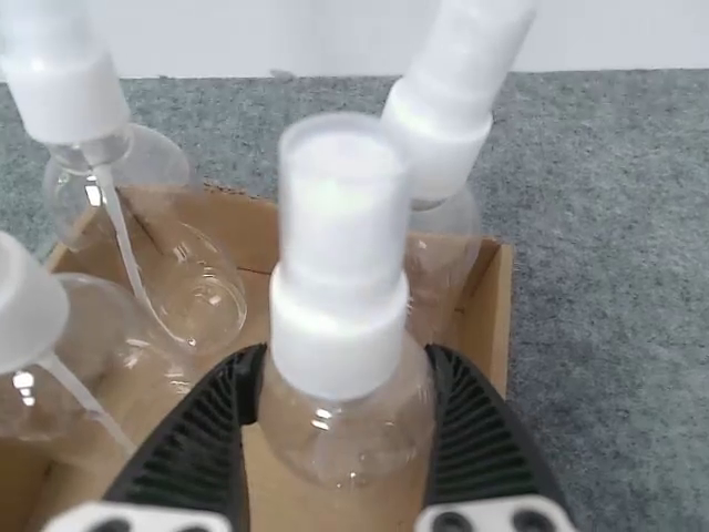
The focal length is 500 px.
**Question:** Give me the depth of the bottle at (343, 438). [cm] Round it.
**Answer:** It's 12 cm away.

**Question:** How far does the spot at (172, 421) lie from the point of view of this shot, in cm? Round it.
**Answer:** It's about 9 cm away.

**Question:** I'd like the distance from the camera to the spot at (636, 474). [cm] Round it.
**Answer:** 21 cm.

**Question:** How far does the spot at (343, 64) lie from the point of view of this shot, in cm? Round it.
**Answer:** 35 cm or so.

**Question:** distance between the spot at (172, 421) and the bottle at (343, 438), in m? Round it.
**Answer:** My estimate is 0.04 m.

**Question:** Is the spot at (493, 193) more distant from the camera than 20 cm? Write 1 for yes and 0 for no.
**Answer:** 1

